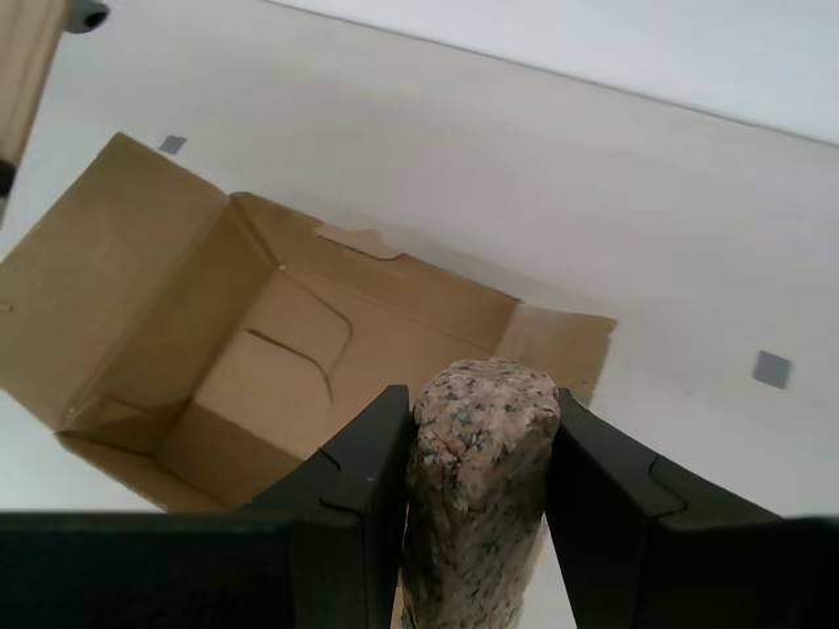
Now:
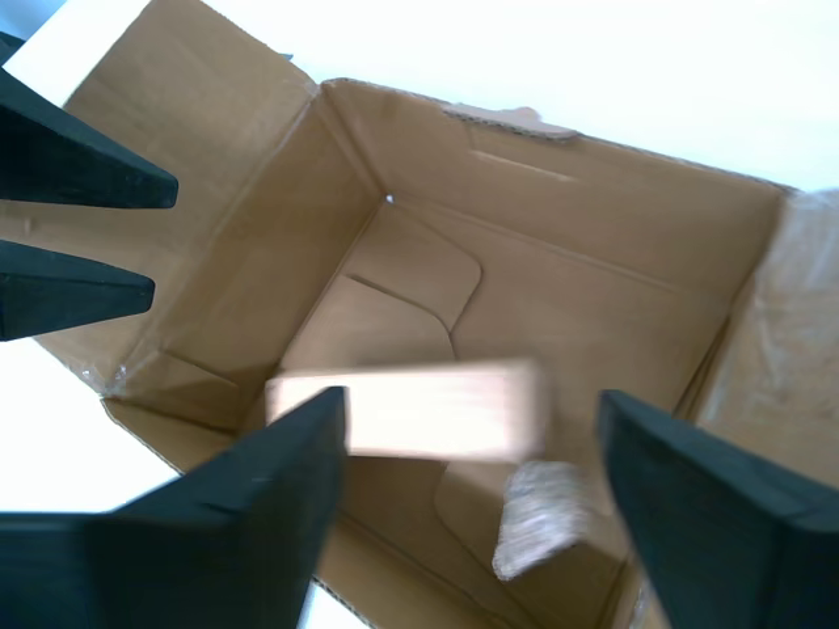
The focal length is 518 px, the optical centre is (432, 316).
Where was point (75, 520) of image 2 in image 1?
on the gripper
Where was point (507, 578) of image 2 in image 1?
hidden
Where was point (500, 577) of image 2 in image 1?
hidden
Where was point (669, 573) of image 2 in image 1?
on the gripper
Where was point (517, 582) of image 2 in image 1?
hidden
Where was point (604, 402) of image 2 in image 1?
on the gripper
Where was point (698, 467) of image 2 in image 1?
on the gripper
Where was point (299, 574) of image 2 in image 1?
on the gripper
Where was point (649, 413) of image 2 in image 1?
on the gripper
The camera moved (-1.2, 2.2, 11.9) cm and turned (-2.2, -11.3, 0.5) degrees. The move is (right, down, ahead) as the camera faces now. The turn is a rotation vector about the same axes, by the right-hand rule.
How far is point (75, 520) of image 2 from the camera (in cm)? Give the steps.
Match in image 1: it moves with the camera, so can't triangulate
Depth ≈ 3.7 cm
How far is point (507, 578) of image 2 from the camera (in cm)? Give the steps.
Match in image 1: hidden, so can't triangulate
Depth ≈ 24.5 cm
